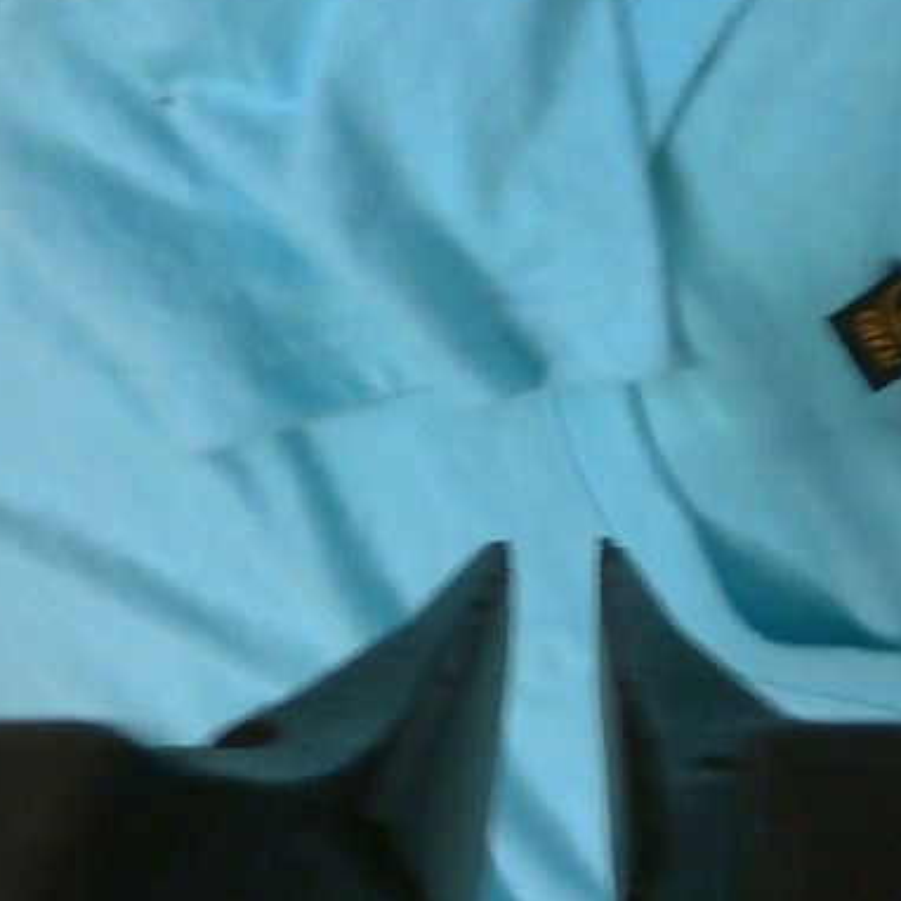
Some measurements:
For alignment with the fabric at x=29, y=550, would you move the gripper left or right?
Left.
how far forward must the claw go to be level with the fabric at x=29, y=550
6.5 centimeters.
